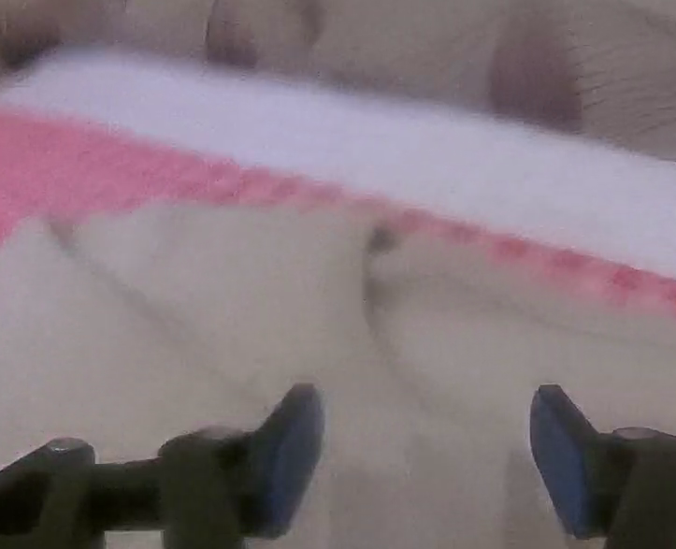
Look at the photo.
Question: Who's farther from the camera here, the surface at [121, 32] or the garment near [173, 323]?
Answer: The surface at [121, 32]

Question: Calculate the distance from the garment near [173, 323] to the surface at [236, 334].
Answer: About 26 mm

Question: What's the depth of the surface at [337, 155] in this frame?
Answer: About 374 mm

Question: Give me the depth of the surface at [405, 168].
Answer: About 352 mm

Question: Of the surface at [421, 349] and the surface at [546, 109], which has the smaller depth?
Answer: The surface at [421, 349]

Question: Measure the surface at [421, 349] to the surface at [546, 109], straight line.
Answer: About 201 mm

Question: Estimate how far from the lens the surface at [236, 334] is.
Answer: About 245 mm

